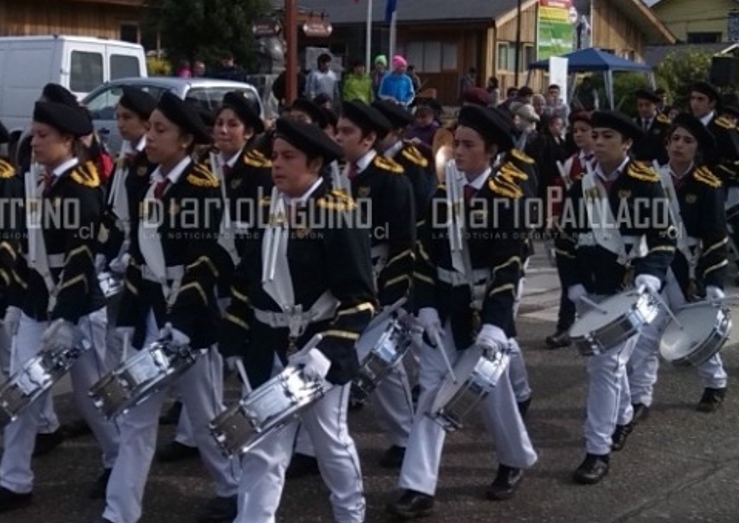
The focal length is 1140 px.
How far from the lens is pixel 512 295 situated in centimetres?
565

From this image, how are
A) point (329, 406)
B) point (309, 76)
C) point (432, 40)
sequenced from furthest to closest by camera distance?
point (432, 40) > point (309, 76) > point (329, 406)

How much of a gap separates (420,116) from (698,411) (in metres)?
5.88

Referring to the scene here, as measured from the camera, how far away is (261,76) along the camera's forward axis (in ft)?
75.9

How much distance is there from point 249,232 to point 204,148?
98cm

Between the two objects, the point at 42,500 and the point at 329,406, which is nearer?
the point at 329,406

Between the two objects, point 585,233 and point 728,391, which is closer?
point 585,233

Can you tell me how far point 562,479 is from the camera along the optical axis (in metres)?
6.49

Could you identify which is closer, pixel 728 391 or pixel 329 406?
pixel 329 406

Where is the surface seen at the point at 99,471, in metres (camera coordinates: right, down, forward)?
(-1.53, 1.19, 6.42)

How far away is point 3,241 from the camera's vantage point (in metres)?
5.90

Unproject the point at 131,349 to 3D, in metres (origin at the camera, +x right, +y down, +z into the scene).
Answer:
(-1.18, 0.44, 5.63)

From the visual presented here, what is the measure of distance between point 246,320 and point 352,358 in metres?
0.56

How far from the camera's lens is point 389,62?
68.5ft

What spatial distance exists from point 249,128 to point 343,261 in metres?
2.87

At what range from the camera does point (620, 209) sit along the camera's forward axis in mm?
6796

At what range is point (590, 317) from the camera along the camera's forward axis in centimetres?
646

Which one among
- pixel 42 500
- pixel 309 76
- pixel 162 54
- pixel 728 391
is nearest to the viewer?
pixel 42 500

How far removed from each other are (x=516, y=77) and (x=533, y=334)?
23352mm

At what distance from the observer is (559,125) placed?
1432cm

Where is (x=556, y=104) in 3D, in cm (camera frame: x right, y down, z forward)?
(299, -253, 1838)

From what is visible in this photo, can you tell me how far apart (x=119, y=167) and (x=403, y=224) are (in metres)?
1.72

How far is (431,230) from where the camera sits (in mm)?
5902
